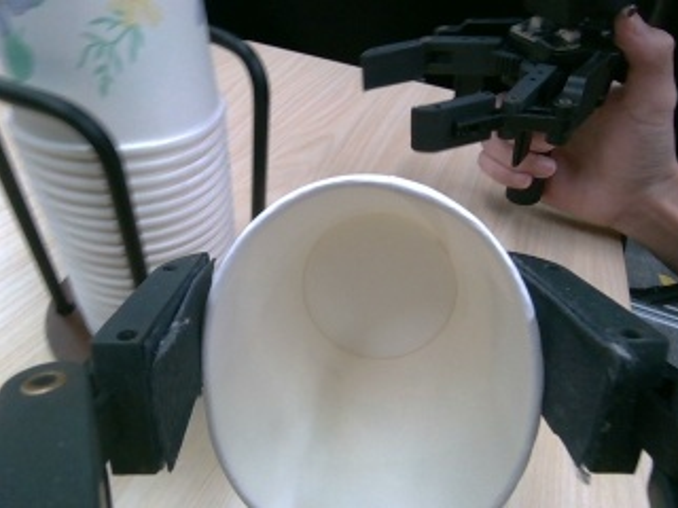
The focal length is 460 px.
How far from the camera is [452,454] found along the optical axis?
3.55 inches

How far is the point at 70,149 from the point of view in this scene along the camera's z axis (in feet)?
0.435

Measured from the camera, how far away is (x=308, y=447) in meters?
0.094

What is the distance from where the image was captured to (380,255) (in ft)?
0.361

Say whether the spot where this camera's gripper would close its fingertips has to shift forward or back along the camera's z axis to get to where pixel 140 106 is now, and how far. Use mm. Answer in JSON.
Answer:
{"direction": "forward", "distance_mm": 19}

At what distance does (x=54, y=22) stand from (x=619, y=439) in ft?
0.497

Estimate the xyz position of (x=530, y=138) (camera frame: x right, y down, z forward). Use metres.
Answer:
(0.101, -0.061, 0.248)

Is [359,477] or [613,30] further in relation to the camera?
[613,30]

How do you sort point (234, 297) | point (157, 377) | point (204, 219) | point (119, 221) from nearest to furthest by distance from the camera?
point (157, 377) → point (234, 297) → point (119, 221) → point (204, 219)

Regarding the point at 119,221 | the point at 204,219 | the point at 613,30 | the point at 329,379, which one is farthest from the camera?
the point at 613,30

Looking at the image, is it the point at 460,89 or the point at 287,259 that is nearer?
the point at 287,259

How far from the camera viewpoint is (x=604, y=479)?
19.7 cm

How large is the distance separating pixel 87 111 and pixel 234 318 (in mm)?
83

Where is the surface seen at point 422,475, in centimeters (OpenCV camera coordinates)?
(1.6, 4.3, 9.0)

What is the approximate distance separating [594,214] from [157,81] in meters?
0.291

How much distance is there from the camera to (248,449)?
0.284 ft

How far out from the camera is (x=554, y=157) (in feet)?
1.021

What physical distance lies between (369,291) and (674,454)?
0.066m

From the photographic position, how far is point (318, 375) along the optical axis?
0.357 feet

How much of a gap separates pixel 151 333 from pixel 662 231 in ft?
1.102

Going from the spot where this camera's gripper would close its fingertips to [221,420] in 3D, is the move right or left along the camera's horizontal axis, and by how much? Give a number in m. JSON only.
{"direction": "left", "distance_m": 0.025}

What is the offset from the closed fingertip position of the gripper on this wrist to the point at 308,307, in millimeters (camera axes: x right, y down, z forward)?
(-11, 6, 3)

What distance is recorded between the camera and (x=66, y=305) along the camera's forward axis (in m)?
0.207

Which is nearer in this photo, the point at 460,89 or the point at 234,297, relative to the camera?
the point at 234,297

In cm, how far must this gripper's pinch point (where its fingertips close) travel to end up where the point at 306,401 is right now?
3.0

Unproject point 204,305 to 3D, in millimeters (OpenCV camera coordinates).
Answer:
(-25, 10, 85)

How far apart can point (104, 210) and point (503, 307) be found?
125 millimetres
